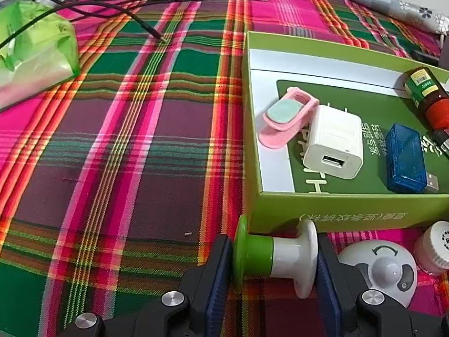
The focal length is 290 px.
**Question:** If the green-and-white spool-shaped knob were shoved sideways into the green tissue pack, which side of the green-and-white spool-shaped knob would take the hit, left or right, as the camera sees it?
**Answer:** left

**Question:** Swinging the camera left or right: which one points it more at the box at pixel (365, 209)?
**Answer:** right

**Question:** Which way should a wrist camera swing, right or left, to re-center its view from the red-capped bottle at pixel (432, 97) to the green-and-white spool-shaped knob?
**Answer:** left

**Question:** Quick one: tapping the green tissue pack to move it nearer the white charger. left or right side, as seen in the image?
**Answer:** left

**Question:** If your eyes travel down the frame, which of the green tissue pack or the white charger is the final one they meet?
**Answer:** the white charger

